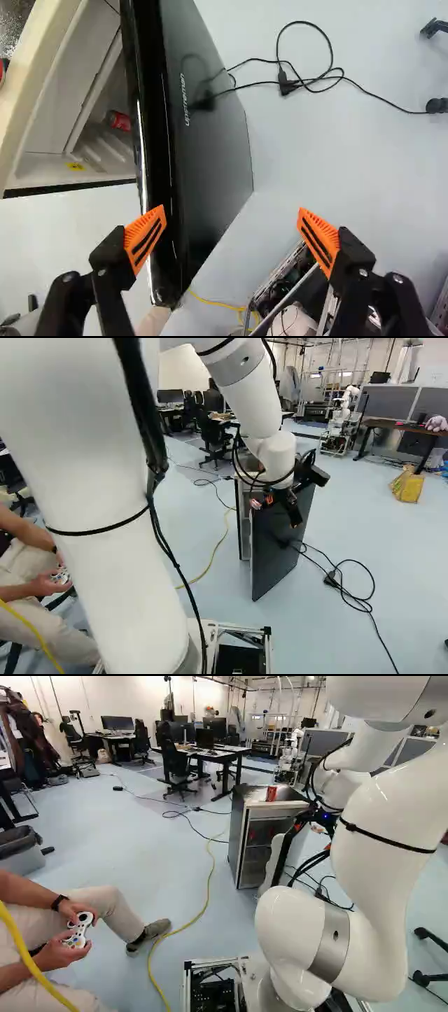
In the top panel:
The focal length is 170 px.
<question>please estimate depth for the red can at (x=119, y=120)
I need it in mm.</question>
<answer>556 mm</answer>
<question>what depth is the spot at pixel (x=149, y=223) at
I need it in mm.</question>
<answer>148 mm</answer>
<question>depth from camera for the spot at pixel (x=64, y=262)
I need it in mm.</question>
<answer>1314 mm</answer>
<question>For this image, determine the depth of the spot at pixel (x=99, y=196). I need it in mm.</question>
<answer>1199 mm</answer>
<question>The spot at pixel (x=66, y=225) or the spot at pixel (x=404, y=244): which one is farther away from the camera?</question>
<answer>the spot at pixel (x=66, y=225)</answer>
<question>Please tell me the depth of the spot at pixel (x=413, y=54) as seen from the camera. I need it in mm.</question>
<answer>759 mm</answer>
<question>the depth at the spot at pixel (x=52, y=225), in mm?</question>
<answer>1326 mm</answer>
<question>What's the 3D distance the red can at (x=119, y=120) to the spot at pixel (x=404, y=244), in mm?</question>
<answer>1367 mm</answer>
